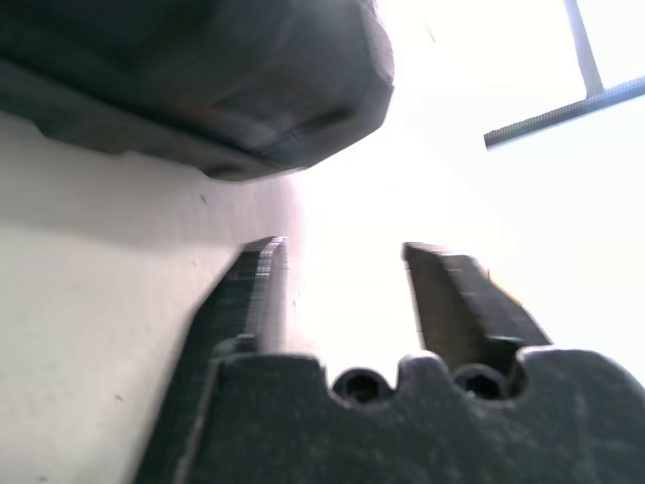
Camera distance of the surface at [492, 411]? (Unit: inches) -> About 2.1 inches.
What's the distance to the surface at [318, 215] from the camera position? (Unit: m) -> About 0.180 meters.
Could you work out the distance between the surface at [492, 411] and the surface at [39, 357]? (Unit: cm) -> About 8.3 centimeters.
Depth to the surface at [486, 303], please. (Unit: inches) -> About 2.8 inches.
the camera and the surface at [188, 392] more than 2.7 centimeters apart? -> Yes.
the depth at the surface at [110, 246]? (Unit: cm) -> About 9.3 centimeters.
